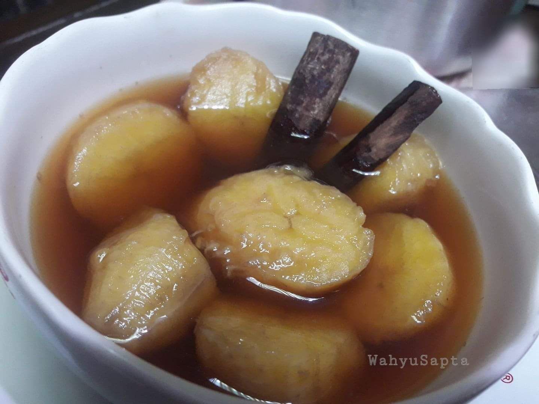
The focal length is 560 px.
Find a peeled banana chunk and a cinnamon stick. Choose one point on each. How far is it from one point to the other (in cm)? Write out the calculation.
Peeled banana chunk: at (283, 230), depth ≈ 13.5 cm
Cinnamon stick: at (308, 99), depth ≈ 15.4 cm
Difference across the image ≈ 3.6 cm
Depth difference = 15.4 − 13.5 = 1.9 cm
Distance = √(difference across the image² + depth difference²) = √(3.6² + 1.9²) = 4.1 cm
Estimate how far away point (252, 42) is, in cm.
18.0
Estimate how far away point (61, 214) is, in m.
0.15
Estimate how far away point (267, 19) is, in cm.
17.4
